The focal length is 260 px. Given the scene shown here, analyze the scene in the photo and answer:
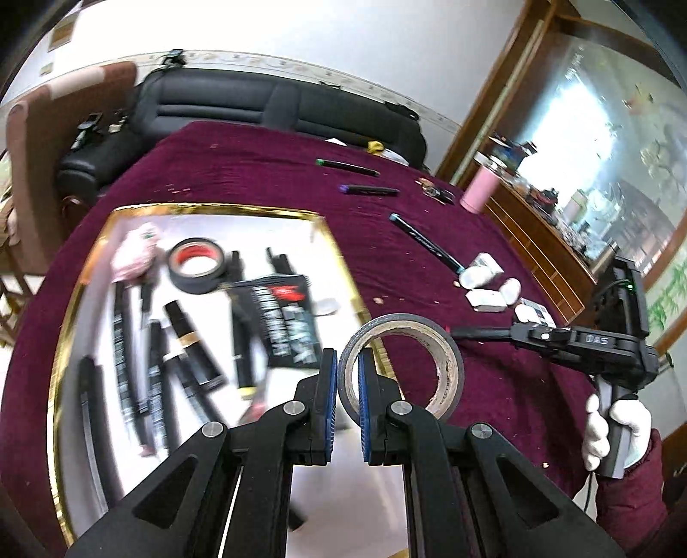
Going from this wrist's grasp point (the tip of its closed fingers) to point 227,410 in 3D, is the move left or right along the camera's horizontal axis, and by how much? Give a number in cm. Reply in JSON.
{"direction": "left", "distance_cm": 7.8}

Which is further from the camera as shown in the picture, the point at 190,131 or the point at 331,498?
the point at 190,131

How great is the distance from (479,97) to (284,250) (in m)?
1.847

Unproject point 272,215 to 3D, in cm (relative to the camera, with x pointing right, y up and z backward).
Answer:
(-7.6, 8.0, -26.3)

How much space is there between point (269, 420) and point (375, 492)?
13.3cm

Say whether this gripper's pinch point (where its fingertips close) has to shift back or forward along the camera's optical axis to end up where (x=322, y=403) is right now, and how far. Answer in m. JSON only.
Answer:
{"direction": "back", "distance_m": 0.049}

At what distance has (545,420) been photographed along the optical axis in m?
0.246

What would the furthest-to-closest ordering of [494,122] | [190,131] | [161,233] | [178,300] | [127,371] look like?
[494,122] > [190,131] > [161,233] > [178,300] > [127,371]

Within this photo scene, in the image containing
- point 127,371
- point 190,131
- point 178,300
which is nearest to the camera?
point 127,371

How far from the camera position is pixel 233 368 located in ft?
0.564

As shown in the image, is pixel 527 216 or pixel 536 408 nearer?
pixel 536 408

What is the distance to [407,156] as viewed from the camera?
146.6cm

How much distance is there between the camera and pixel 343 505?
0.432ft

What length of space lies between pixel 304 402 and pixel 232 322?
13.8 centimetres

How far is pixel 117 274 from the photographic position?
16.3cm

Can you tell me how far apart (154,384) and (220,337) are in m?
0.066

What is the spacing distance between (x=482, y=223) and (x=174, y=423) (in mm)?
764

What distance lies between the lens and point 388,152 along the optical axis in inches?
50.06

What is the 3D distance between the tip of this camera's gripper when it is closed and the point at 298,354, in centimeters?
4.2

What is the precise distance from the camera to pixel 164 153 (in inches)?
13.34

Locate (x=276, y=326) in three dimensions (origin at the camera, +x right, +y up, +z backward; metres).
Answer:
(-0.043, -0.022, -0.161)

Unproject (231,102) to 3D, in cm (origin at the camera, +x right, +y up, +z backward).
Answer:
(-58.3, 97.8, -101.4)

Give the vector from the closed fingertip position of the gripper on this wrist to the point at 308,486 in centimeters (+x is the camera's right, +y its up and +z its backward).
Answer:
(-2.3, -9.2, -0.4)

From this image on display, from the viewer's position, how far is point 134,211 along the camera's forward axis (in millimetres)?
191

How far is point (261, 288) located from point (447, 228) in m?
0.447

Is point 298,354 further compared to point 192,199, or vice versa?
point 192,199

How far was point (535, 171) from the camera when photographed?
106.2 cm
